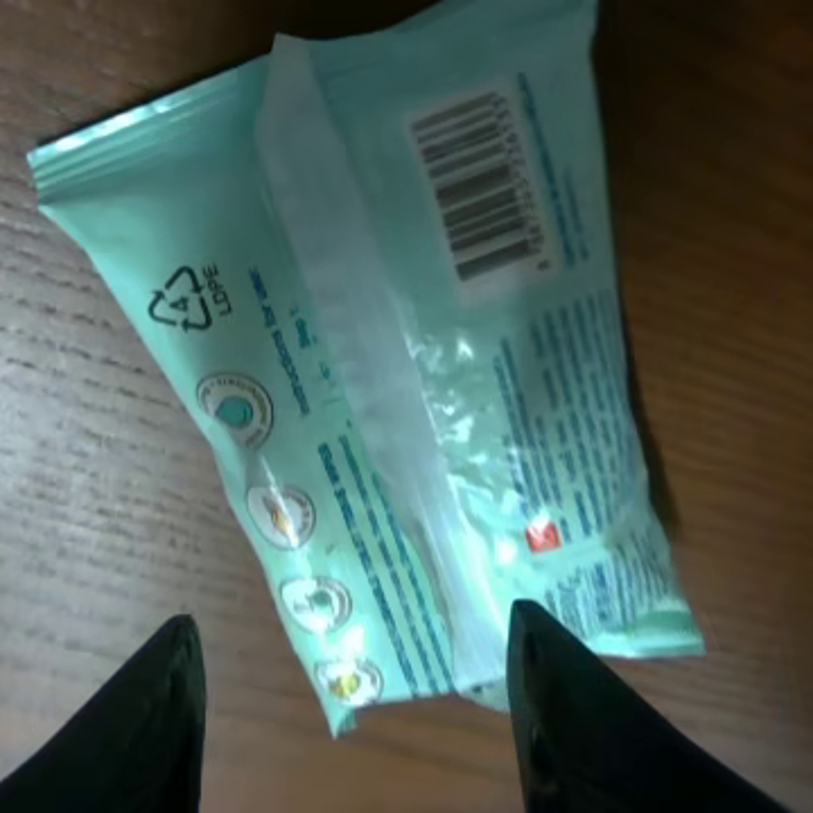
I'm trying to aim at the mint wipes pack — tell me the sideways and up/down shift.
left by 0.0 in / up by 2.1 in
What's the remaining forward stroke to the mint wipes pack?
about 1.2 in
